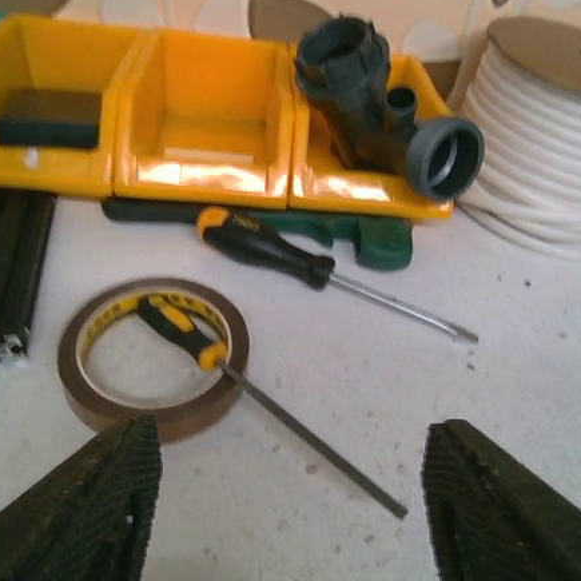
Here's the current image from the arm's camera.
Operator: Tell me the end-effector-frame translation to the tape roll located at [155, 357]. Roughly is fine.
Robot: 3 inches left, 4 inches down, 7 inches forward
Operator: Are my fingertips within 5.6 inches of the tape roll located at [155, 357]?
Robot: Nope
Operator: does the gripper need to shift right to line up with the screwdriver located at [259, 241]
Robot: Nope
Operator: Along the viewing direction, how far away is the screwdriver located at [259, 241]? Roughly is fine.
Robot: 13 inches
